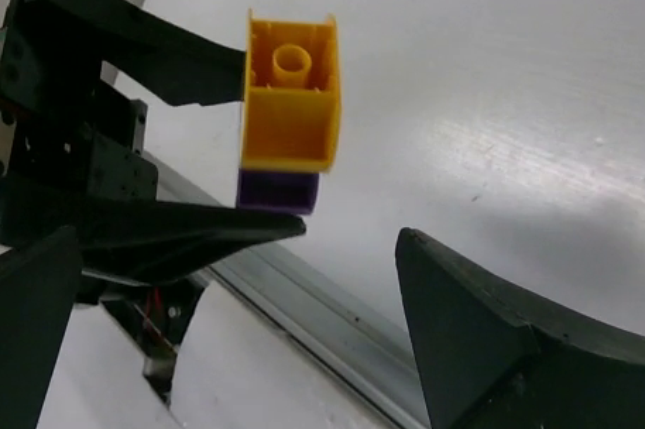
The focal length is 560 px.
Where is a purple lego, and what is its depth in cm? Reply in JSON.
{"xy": [268, 191], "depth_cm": 21.3}
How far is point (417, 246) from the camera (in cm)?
13.2
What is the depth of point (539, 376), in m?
0.074
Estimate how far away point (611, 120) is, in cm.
32.7
